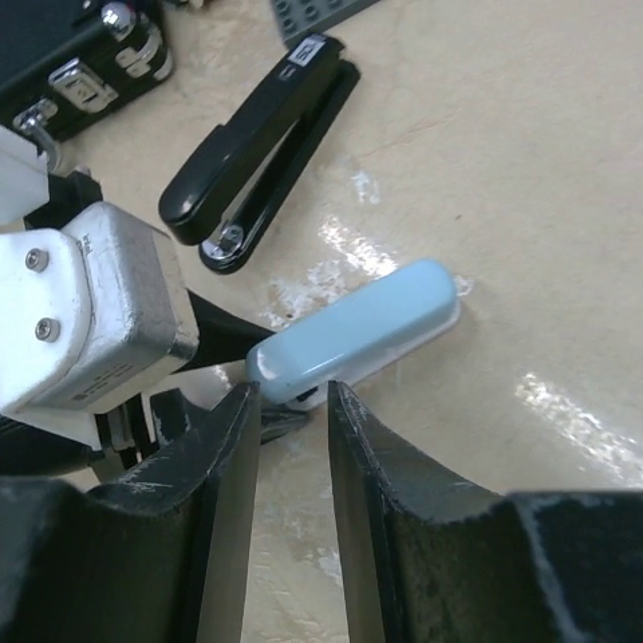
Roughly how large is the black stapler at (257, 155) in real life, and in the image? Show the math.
True size ≈ 14.2 cm
Edges: (192, 244), (339, 43)
Apparent size = sqrt((339 - 192)^2 + (244 - 43)^2) = 249 px
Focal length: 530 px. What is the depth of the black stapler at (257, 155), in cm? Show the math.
Depth = focal length * true size / apparent size = 530 * 14.2 / 249 = 30.2 cm
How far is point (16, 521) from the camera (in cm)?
3.2
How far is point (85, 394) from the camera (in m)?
0.151
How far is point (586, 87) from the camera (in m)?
0.268
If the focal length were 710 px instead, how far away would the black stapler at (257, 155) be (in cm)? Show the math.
Depth = focal length * true size / apparent size = 710 * 14.2 / 249 = 40.5 cm
